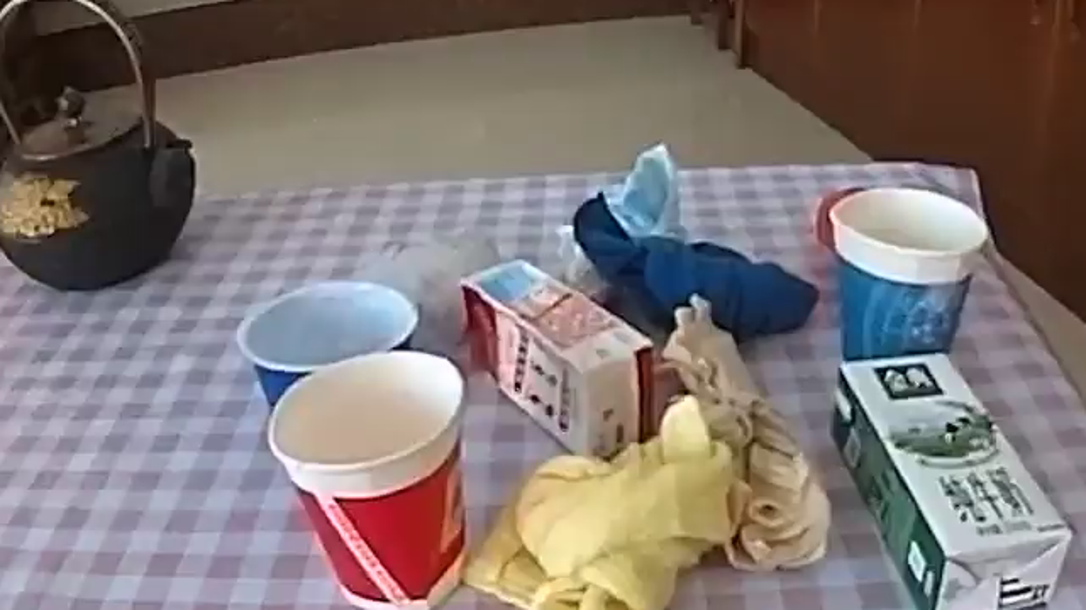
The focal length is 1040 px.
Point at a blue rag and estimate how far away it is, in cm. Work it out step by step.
Pixel: (649, 277)
Opposite edges: (578, 243), (793, 328)
Size in the image = sqrt((793 - 578)**2 + (328 - 243)**2) = 231 px
Real size ~ 12.1 cm
Distance = focal length * real size / size in the image = 1040 * 12.1 / 231 = 54.5 cm
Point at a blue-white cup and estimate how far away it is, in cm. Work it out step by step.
Pixel: (903, 246)
Opposite edges: (840, 277), (973, 264)
Size in the image = sqrt((973 - 840)**2 + (277 - 264)**2) = 134 px
Real size ~ 6.2 cm
Distance = focal length * real size / size in the image = 1040 * 6.2 / 134 = 48.1 cm
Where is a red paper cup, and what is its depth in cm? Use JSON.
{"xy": [366, 438], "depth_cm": 35.7}
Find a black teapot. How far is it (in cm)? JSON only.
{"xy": [94, 194], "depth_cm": 56.5}
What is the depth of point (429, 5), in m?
2.71
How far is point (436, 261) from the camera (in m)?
0.53
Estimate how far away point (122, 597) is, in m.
0.38
